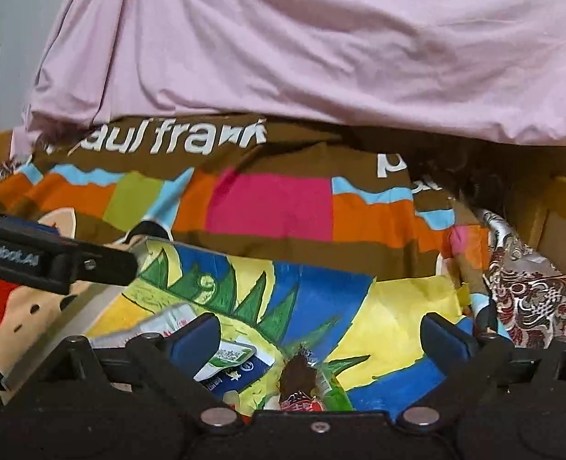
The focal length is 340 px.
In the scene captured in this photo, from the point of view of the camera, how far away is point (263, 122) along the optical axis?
47.0 centimetres

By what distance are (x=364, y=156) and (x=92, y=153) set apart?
41.4 cm

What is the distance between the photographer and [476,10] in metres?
0.332

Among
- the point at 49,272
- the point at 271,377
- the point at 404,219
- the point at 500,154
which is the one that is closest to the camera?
the point at 49,272

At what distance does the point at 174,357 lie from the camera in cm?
9.8

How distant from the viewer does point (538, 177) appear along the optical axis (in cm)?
42.1

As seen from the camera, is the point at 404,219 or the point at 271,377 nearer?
the point at 271,377

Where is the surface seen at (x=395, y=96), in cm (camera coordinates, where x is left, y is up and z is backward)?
(-14.9, 18.3, -42.8)

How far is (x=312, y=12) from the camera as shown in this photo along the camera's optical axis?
45.1cm

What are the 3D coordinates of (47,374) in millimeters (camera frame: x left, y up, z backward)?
(61, -36, -67)

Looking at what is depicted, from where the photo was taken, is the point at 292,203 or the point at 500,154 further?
the point at 500,154

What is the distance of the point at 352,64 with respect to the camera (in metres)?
0.441

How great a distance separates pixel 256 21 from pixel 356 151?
0.292 metres

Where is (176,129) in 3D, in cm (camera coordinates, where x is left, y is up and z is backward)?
(16.3, 15.0, -48.7)

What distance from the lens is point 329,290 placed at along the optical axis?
0.301 meters

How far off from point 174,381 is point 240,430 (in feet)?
0.075

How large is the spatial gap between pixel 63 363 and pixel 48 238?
61 mm

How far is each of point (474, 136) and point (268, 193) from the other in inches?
11.02

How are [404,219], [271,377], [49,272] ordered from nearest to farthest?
[49,272] < [271,377] < [404,219]

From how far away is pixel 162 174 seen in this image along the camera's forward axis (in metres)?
0.440

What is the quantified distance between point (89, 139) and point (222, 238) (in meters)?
0.322

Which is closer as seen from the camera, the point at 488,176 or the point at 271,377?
the point at 271,377

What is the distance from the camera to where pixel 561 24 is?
11.26 inches
